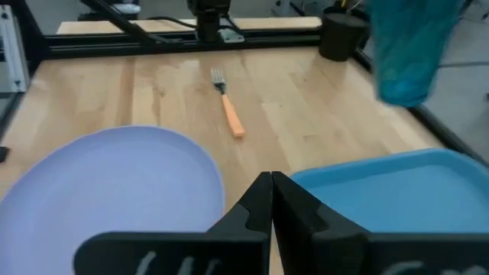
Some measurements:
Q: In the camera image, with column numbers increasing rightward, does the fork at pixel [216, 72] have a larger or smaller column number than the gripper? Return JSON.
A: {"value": "smaller"}
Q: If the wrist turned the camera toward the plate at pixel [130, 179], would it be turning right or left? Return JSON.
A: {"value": "left"}
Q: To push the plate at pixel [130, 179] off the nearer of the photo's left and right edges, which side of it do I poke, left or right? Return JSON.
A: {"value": "right"}
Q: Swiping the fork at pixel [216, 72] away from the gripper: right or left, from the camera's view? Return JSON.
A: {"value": "left"}
